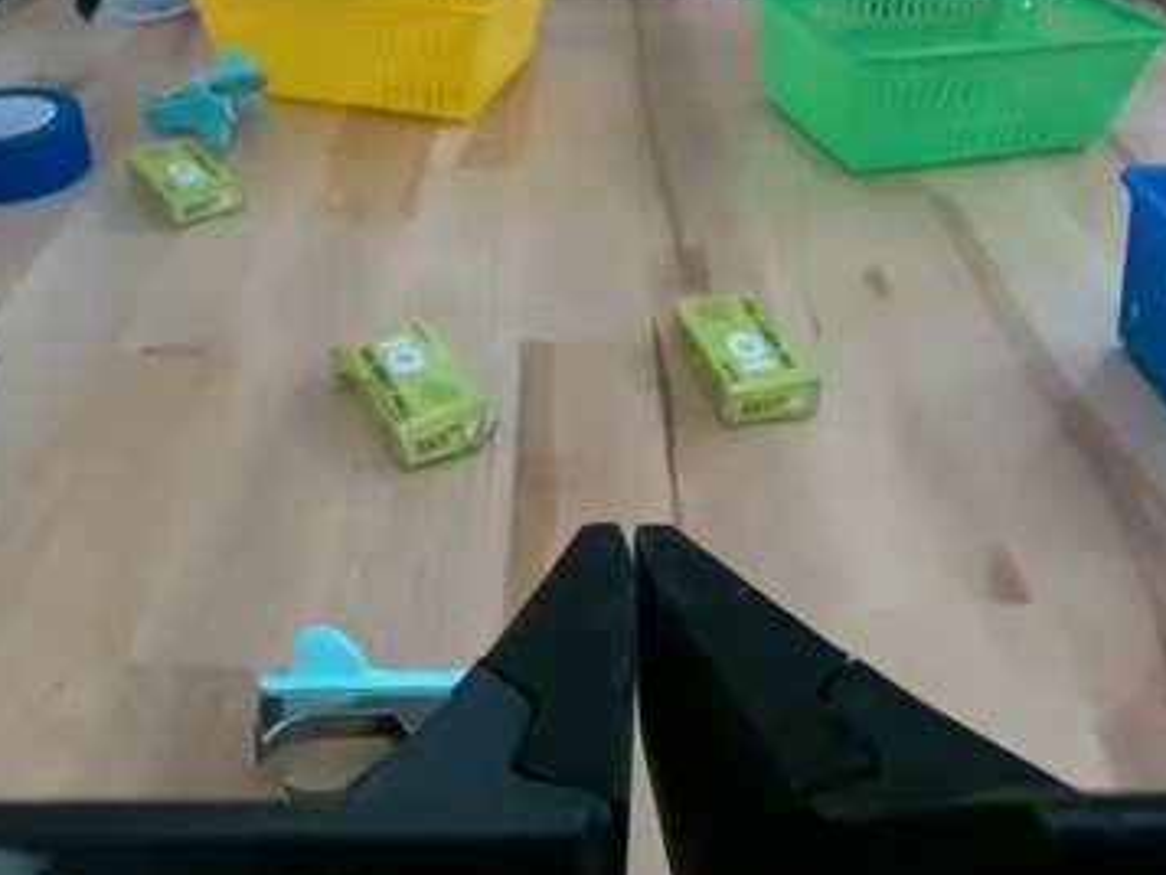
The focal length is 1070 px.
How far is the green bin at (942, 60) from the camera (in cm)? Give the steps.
Real span ≈ 16.1 cm
Edge pixels: (766, 76), (1157, 46)
Apparent span = √((1157 − 766)² + (76 − 46)²) = 392 px
Distance = focal length × real span / apparent span = 1070 × 16.1 / 392 = 43.9 cm
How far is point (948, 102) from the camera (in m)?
0.435
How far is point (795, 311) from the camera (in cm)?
36.7
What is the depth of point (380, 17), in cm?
45.9
